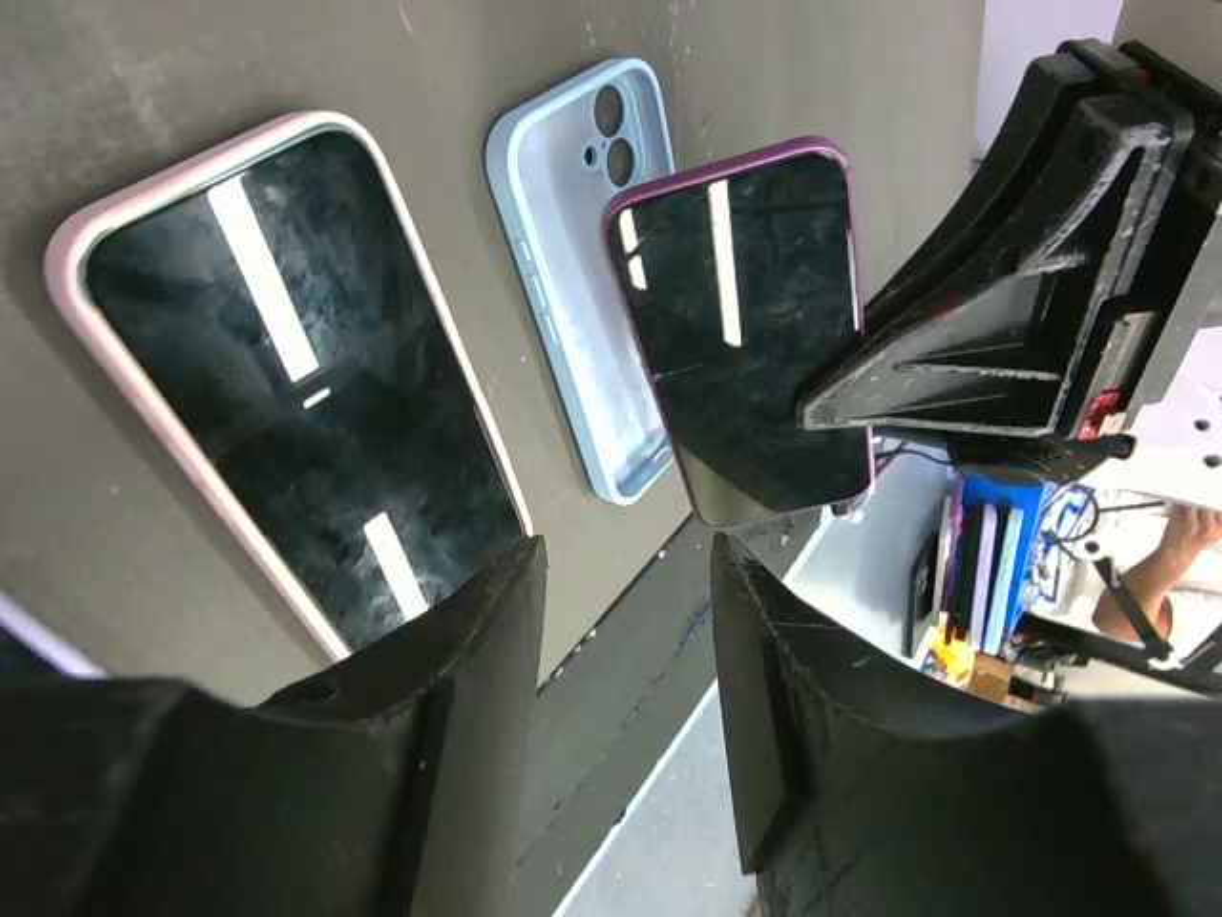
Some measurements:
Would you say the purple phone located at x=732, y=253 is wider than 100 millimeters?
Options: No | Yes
No
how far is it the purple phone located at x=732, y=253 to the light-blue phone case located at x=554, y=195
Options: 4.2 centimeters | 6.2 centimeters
6.2 centimeters
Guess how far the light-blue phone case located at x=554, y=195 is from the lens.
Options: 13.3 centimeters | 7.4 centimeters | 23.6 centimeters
23.6 centimeters
